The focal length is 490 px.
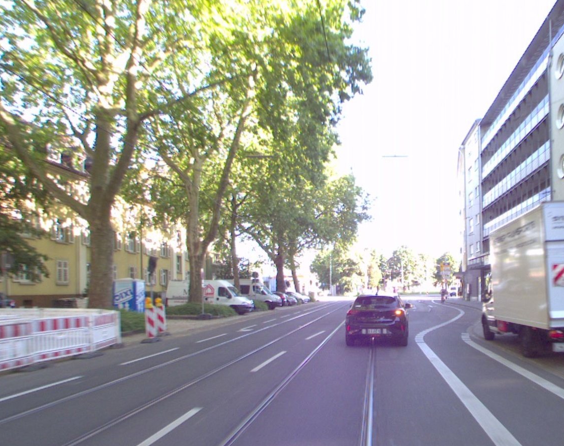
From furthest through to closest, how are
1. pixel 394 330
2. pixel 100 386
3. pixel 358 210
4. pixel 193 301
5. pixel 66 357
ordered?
1. pixel 358 210
2. pixel 193 301
3. pixel 66 357
4. pixel 394 330
5. pixel 100 386

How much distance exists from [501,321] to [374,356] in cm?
406

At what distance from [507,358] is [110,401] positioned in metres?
7.77

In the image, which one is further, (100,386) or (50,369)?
(50,369)

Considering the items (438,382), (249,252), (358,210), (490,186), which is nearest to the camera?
(438,382)

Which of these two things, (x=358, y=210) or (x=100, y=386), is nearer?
(x=100, y=386)

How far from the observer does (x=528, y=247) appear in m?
9.41

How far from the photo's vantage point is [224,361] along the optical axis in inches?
429

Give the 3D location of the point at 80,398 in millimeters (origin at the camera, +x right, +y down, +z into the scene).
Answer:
(-2893, 2601, 7625)

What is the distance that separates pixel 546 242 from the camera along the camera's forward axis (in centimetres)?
852

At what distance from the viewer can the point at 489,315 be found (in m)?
13.5

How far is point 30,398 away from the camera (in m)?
7.71

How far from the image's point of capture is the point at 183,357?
1186 centimetres

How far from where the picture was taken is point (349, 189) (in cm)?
5428

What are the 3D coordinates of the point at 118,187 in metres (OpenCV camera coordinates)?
(-6.03, -1.23, 20.71)

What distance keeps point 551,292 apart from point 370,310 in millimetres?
4883

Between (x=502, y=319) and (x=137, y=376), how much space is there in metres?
8.74

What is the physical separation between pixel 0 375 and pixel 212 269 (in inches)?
2259

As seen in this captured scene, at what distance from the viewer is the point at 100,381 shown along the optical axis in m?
9.04

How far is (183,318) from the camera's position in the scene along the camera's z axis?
29261mm

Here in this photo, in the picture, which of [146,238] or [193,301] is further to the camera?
[146,238]

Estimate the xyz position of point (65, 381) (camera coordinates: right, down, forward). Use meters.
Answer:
(-3.70, 2.81, 9.15)

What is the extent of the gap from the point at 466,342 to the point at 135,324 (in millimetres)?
12674
